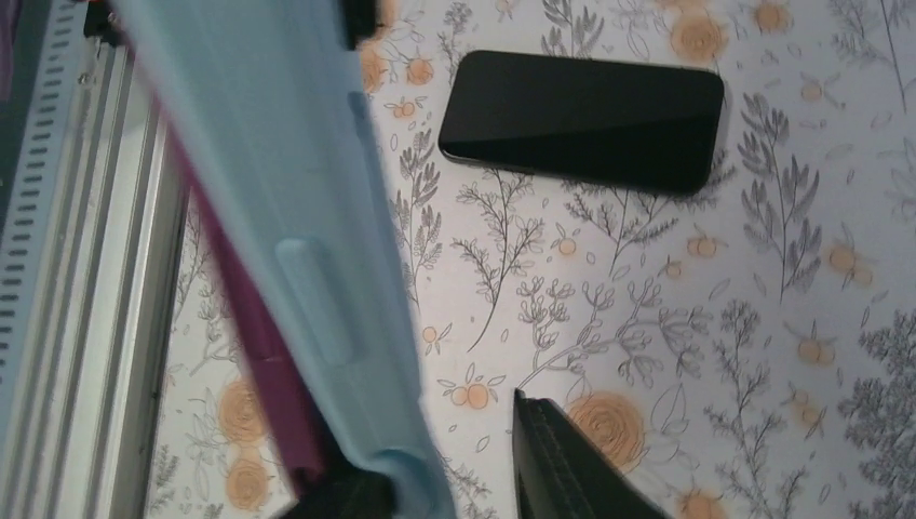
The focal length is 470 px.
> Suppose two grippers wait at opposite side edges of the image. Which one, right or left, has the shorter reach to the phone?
right
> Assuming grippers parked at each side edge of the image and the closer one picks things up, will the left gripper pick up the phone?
no
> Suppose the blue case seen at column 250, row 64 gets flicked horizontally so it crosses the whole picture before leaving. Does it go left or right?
right
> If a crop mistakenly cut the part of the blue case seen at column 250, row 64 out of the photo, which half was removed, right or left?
left
